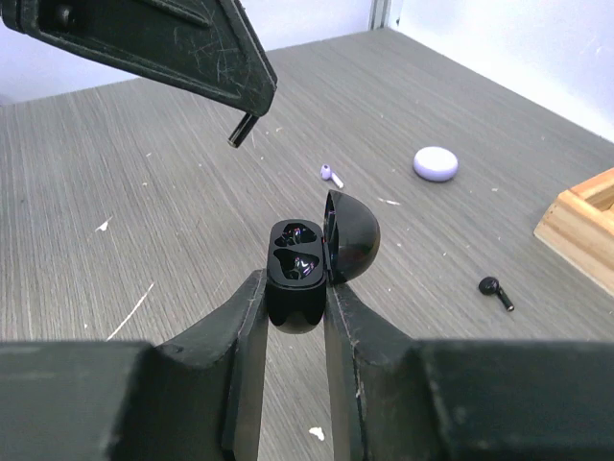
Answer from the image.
| depth margin point 434,154 over point 264,415 | 0.171 metres |
| closer: point 130,199 or point 544,57 | point 130,199 |
| point 445,130 → point 264,415 length | 0.418 metres |
| nearer item, point 445,130 vs point 15,344 | point 15,344 |
| depth reading for point 253,427 | 0.099 metres |
